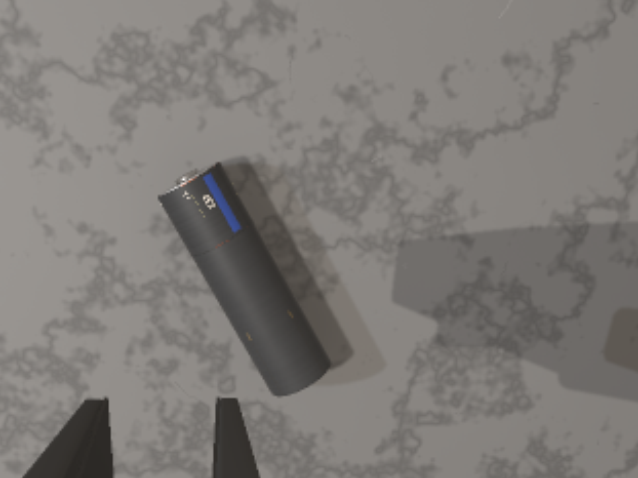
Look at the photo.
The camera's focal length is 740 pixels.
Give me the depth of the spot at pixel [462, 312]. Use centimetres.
24.3 cm
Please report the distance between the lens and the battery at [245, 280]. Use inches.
8.2 in
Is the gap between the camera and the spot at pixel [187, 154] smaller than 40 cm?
Yes
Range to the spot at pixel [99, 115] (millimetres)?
217 mm
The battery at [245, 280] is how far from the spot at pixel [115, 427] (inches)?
2.8 in
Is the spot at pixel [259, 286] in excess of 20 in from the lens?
No
